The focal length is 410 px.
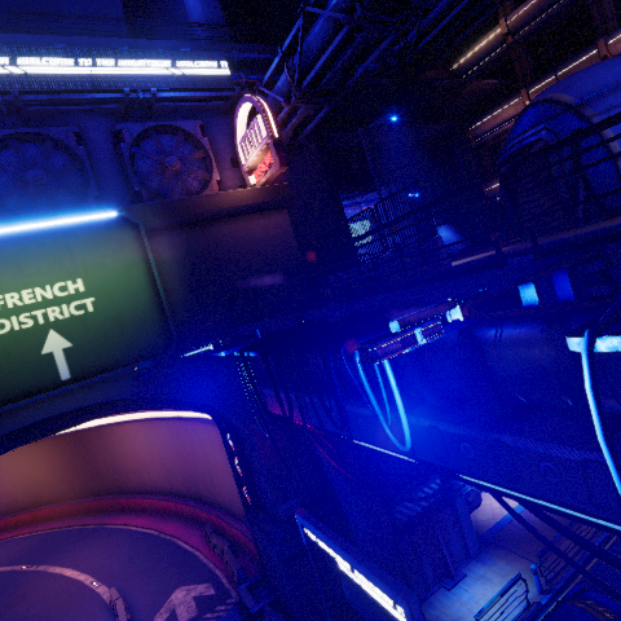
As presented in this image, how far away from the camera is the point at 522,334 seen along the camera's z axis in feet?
19.9

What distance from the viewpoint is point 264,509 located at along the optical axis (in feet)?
63.8

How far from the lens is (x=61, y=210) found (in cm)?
1745

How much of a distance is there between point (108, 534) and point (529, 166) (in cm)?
3862

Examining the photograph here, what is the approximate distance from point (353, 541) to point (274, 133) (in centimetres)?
1751

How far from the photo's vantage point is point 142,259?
51.9ft

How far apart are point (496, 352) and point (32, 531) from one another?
4817 centimetres

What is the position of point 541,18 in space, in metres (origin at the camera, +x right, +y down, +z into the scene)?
(14.20, -17.93, 24.03)

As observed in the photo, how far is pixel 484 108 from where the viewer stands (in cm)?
2990

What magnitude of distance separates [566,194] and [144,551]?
32.8 meters

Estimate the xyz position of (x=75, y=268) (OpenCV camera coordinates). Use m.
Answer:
(-8.16, -1.52, 14.83)

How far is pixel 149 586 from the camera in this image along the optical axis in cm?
2525

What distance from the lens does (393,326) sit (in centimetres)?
312

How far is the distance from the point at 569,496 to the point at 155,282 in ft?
47.1

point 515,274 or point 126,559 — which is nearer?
point 515,274

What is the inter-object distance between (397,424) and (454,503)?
39.5 feet

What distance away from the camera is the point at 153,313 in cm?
1580

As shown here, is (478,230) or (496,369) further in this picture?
(478,230)

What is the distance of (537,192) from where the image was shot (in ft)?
49.5

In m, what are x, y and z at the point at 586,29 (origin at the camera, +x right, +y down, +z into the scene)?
(16.26, -16.57, 22.93)

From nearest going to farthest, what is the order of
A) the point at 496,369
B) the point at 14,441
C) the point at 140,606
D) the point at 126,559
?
the point at 496,369 → the point at 14,441 → the point at 140,606 → the point at 126,559

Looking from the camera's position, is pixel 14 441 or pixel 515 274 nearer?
pixel 515 274

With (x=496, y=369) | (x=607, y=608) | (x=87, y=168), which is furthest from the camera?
(x=87, y=168)
